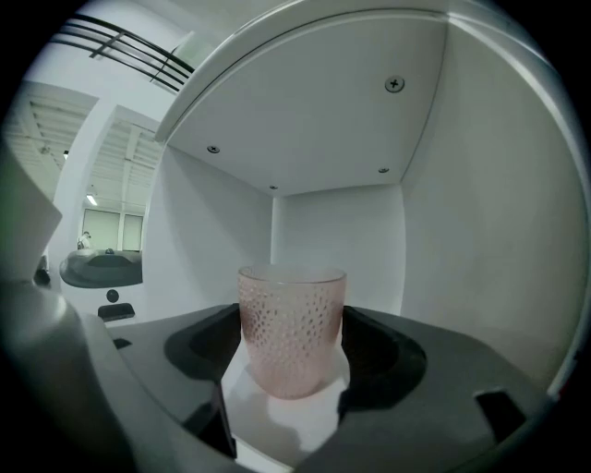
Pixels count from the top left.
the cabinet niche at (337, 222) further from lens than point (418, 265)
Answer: Yes.
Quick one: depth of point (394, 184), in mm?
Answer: Approximately 198 mm.
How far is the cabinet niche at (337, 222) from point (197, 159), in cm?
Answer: Approximately 24.3 cm.
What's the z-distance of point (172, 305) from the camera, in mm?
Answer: Approximately 122 mm.
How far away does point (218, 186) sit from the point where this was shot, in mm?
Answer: Approximately 181 mm.
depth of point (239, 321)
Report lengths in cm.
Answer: Approximately 8.0 cm.
